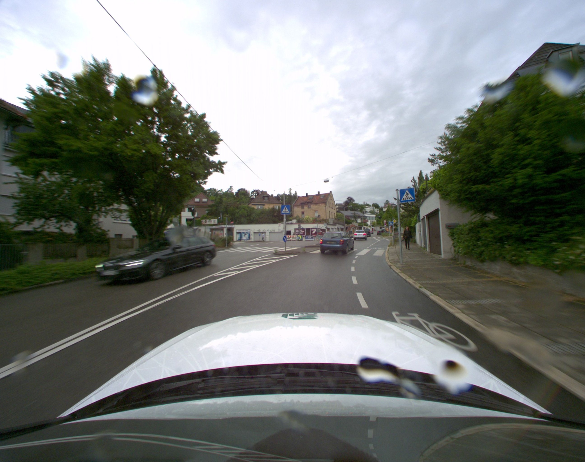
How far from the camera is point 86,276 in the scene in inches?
353

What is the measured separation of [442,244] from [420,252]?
10.1 feet

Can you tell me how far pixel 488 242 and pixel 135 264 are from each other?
11184mm

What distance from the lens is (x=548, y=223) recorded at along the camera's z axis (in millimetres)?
5262

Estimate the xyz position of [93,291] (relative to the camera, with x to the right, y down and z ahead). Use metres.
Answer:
(-5.83, 1.74, 6.28)

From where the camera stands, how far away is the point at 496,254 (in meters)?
6.04

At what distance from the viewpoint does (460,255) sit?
8250 mm

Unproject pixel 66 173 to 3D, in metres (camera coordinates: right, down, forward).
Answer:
(-9.53, -2.29, 9.05)

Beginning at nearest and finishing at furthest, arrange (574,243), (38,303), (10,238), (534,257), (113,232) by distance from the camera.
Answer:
1. (574,243)
2. (534,257)
3. (38,303)
4. (10,238)
5. (113,232)

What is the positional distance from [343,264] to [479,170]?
5.78m

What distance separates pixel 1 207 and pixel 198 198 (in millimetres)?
54322

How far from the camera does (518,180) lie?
4.91 metres

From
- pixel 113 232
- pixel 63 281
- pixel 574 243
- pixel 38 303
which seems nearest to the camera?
pixel 574 243

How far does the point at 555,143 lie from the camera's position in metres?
4.25

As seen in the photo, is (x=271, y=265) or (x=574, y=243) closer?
(x=574, y=243)

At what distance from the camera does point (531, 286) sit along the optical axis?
194 inches

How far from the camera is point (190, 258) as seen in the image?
30.4 feet

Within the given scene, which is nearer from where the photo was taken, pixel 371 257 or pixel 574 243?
pixel 574 243

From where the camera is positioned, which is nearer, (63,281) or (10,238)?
(63,281)

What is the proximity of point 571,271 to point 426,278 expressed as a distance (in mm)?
2764

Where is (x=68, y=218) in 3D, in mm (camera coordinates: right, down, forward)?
(-15699, -795, 15057)

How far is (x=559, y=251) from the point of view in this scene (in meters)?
4.35

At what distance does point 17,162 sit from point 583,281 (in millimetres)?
18034
